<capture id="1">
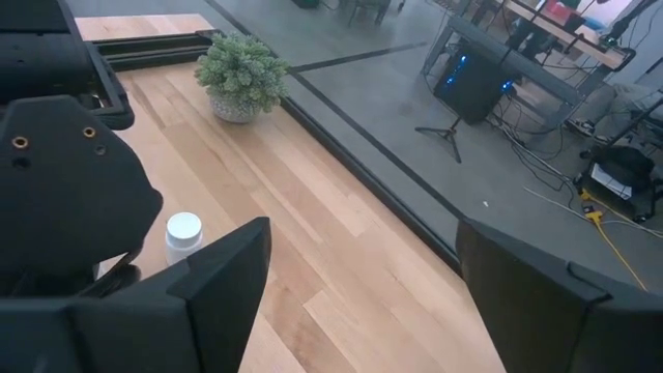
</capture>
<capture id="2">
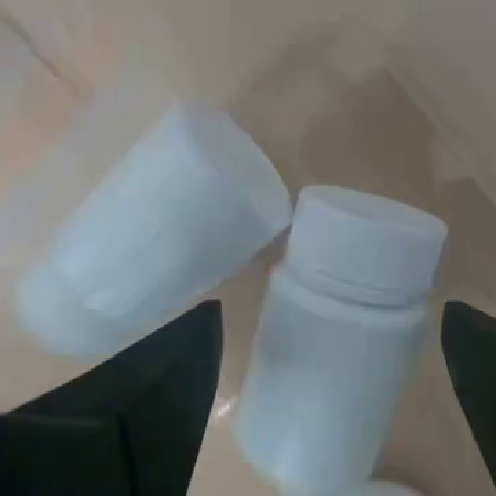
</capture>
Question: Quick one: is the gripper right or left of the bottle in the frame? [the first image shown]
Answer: right

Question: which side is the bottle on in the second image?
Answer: right

